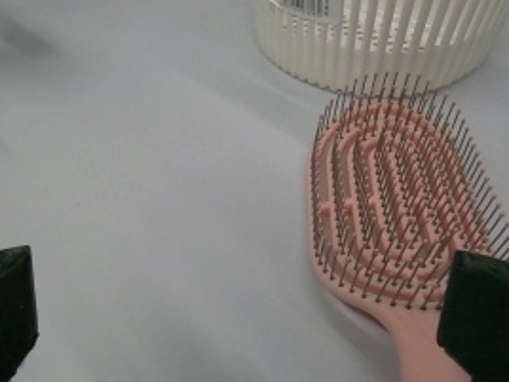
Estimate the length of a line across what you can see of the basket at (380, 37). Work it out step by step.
True size ≈ 13.1 cm
Opposite edges: (261, 46), (492, 46)
Size in pixels = 492 - 261 = 231 px
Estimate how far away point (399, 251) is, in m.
0.162
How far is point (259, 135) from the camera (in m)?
0.239
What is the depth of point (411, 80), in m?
0.225
